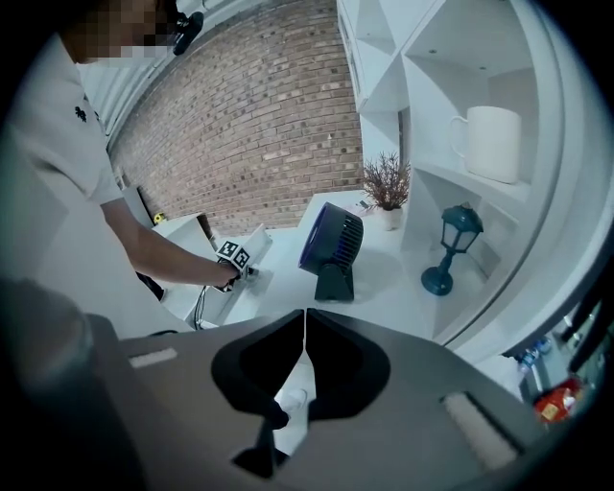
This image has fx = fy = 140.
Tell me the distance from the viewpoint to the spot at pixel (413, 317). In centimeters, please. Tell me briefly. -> Depth: 22.7cm.
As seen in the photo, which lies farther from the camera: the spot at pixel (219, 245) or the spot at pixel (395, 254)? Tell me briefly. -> The spot at pixel (219, 245), I'd say.
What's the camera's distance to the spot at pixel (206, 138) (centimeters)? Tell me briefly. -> I'd estimate 100.9cm.
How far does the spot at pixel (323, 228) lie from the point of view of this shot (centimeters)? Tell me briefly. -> The spot at pixel (323, 228) sits about 23.8cm away.
